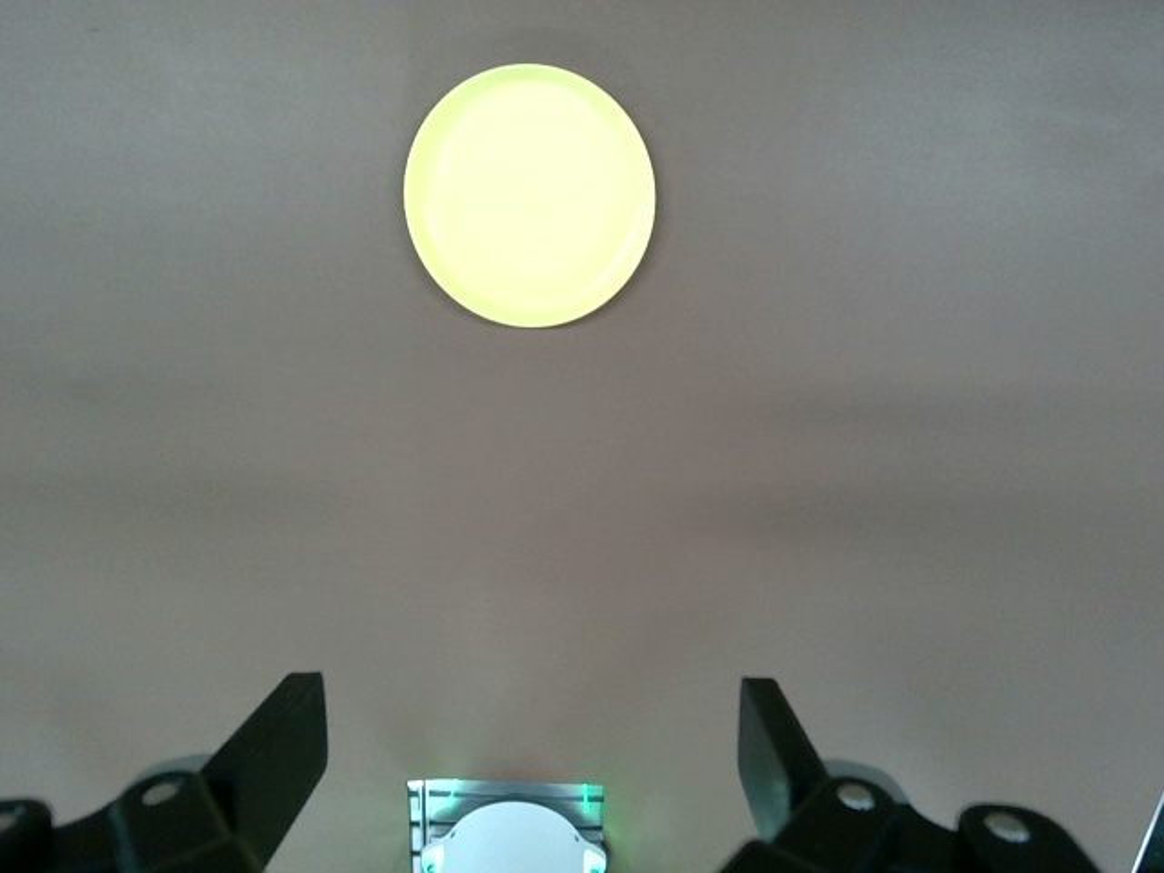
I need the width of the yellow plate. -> 0.187 meters
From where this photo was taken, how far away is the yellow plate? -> 0.532 meters
